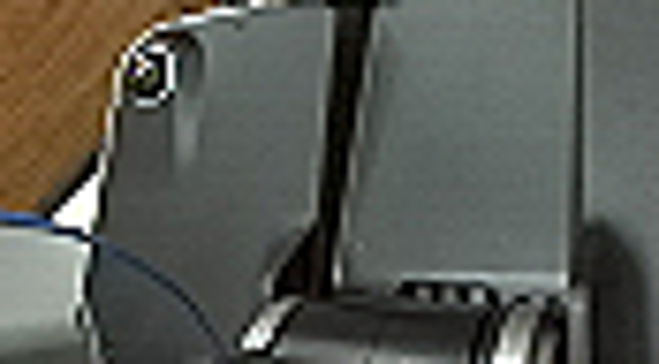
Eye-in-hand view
### Can you tell me whether the spot at pixel (624, 337) or the spot at pixel (170, 155) is closer to the camera?
1: the spot at pixel (170, 155)
2: the spot at pixel (624, 337)
2

### The spot at pixel (435, 360) and the spot at pixel (170, 314): how much farther off is the second one?
1: 48.8cm
2: 22.8cm
2

### Out of the spot at pixel (556, 87) and the spot at pixel (587, 276), which one is the farther away?
1: the spot at pixel (556, 87)
2: the spot at pixel (587, 276)
1

### Where along the depth axis is the spot at pixel (579, 155), counting from the camera?
1: 76.7cm
2: 43.0cm
3: 136.9cm
4: 244.3cm
2

### What distance separates the spot at pixel (170, 314) from the spot at pixel (435, 360)?
1: 41.6cm
2: 28.9cm
2

